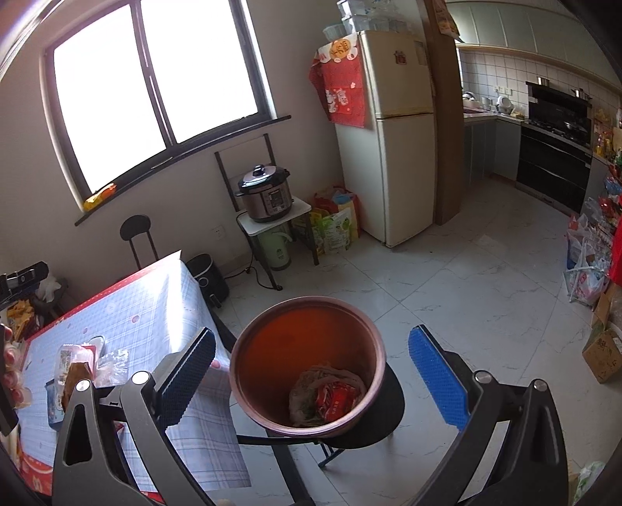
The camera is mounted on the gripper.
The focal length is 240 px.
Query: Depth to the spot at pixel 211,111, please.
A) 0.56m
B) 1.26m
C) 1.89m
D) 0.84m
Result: B) 1.26m
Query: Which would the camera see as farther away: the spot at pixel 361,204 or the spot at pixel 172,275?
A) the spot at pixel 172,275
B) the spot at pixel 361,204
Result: B) the spot at pixel 361,204
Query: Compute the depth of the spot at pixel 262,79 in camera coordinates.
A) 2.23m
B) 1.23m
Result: B) 1.23m
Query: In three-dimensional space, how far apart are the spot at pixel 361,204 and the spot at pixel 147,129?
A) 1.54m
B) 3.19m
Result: A) 1.54m
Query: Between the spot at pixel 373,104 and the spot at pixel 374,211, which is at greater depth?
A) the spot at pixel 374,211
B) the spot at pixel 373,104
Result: A) the spot at pixel 374,211
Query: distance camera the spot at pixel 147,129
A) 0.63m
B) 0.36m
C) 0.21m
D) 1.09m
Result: D) 1.09m
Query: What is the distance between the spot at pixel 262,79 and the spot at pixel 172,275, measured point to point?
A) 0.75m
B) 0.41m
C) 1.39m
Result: C) 1.39m
